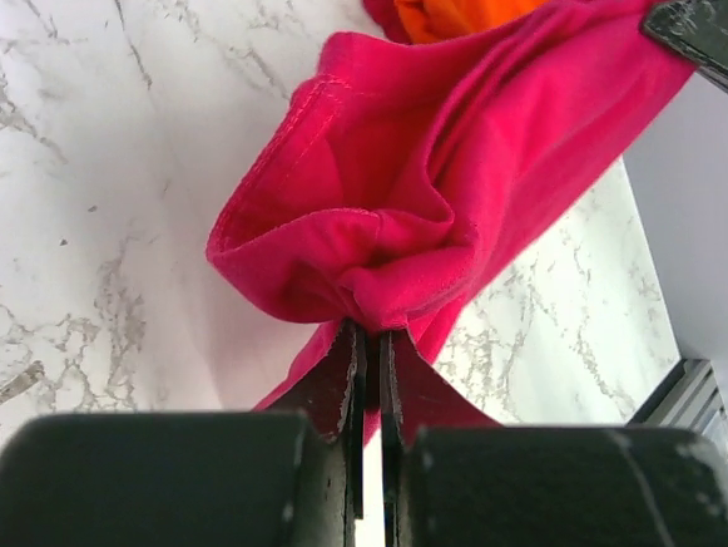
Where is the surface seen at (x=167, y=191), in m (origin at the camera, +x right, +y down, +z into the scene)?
(-0.114, -0.048, 0.287)

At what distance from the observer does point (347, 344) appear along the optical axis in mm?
114

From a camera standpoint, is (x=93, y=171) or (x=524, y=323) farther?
(x=524, y=323)

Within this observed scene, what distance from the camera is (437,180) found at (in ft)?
0.53

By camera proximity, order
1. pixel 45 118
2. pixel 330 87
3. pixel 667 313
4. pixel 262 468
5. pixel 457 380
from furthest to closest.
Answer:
pixel 667 313
pixel 457 380
pixel 45 118
pixel 330 87
pixel 262 468

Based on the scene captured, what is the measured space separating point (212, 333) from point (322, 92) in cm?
17.8

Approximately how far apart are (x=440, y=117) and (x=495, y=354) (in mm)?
308

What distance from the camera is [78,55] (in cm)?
26.8

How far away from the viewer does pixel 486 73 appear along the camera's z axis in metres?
0.17

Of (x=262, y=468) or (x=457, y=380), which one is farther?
(x=457, y=380)

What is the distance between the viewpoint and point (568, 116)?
189 mm

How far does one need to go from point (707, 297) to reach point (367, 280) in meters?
0.68

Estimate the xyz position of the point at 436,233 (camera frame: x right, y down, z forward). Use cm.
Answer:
(2.2, -1.2, 14.4)

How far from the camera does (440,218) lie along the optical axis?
14.8cm

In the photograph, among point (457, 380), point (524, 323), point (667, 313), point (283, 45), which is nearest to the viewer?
point (283, 45)

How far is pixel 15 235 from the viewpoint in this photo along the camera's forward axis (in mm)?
245

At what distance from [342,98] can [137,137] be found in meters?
0.17

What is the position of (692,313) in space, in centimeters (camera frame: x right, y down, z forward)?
(45.2, 5.4, 65.5)

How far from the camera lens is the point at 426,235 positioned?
0.470 ft

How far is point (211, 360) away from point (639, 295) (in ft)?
1.69

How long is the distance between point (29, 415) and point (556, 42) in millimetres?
293

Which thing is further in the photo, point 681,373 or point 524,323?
point 681,373

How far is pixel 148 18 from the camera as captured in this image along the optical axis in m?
0.29
